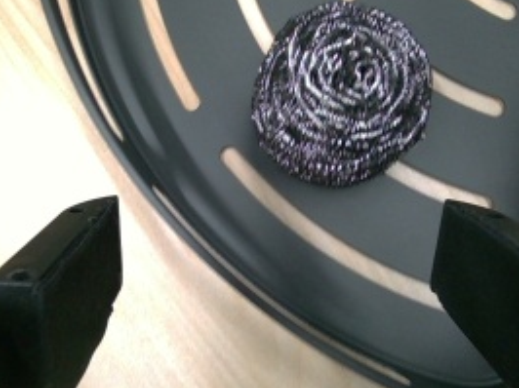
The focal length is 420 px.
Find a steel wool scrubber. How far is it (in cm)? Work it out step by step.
Pixel: (346, 92)
Opposite edges: (320, 184), (364, 8)
Apparent size = √((364 - 320)² + (184 - 8)²) = 181 px
True size ≈ 6.0 cm
Depth = focal length · true size / apparent size = 420 · 6.0 / 181 = 13.9 cm
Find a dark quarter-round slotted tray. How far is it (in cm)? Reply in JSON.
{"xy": [194, 43], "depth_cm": 17.8}
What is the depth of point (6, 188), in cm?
18.0
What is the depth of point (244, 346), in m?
0.169
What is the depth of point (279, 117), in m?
0.139
